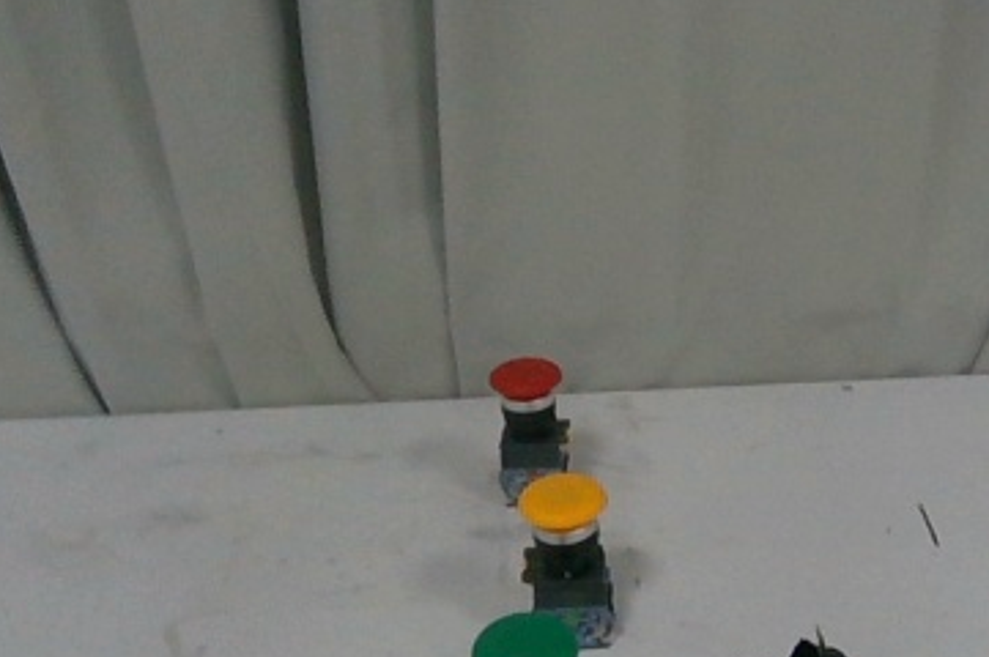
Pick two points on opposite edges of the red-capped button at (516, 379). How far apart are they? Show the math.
Actual size ≈ 3.7 cm
Opposite edges: (489, 379), (560, 379)
Apparent size = 560 - 489 = 71 px
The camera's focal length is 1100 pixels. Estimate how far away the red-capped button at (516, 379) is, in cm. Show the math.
Depth = focal length · actual size / apparent size = 1100 · 3.7 / 71 = 57.3 cm
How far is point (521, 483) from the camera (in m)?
0.589
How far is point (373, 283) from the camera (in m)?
0.644
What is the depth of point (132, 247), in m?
0.621
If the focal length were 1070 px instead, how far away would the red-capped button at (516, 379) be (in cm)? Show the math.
Depth = focal length · actual size / apparent size = 1070 · 3.7 / 71 = 55.8 cm
